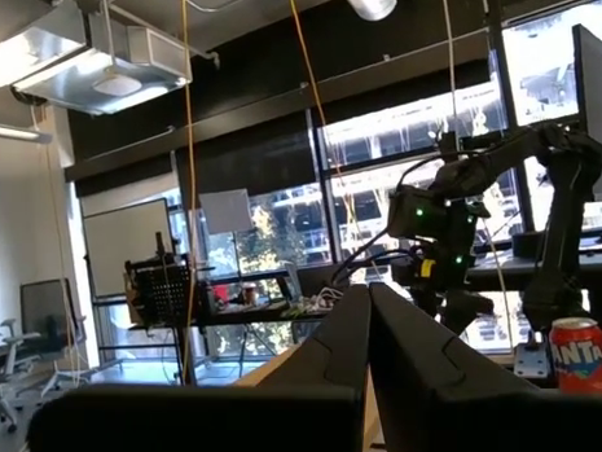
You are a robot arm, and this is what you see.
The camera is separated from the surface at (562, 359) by 55.5 cm.
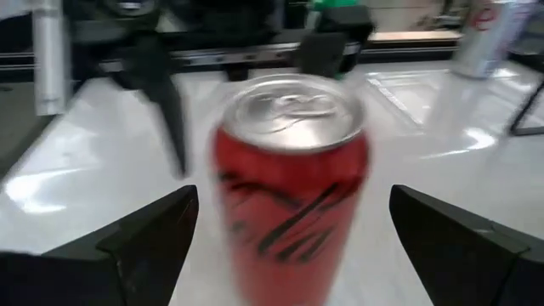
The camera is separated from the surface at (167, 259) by 8.1 cm.
